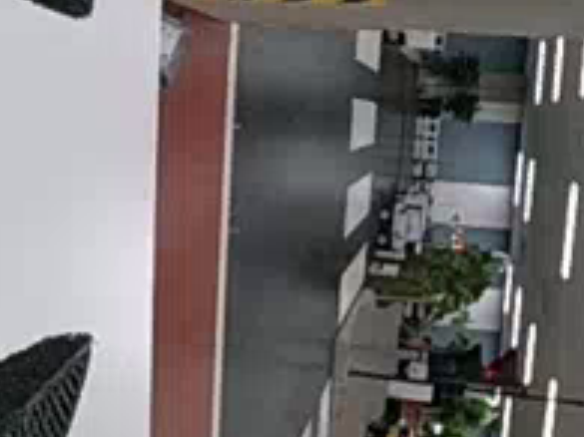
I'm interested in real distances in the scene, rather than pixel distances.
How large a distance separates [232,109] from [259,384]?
73.40 inches

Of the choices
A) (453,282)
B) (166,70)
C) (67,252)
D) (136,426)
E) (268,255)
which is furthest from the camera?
(453,282)

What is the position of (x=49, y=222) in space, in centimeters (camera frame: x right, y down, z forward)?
(-14.5, 0.2, 40.5)

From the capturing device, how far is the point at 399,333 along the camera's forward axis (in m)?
9.902

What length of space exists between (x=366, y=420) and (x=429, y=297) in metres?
1.992

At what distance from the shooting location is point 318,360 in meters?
6.000

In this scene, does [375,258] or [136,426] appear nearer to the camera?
[136,426]

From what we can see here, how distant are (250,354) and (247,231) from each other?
0.780m

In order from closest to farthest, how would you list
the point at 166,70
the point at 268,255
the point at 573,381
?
the point at 166,70
the point at 268,255
the point at 573,381

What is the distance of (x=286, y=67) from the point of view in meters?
4.114

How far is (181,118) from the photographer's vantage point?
275.7cm

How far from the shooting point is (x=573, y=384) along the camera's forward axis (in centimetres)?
741.9

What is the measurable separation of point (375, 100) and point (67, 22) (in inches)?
312.93

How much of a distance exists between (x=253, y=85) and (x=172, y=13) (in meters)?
1.041

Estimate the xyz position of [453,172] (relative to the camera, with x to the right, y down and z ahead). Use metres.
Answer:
(3.063, -0.880, 12.020)

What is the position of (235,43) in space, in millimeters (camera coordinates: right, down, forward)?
(-270, -848, 3116)

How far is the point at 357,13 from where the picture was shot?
89.01 inches

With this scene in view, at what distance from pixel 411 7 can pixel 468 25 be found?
387mm

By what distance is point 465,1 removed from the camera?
1935 mm

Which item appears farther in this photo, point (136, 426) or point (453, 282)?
point (453, 282)

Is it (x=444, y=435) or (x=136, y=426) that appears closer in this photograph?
(x=136, y=426)

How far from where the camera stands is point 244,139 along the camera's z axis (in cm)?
345.5

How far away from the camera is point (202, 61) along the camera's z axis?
2.852m
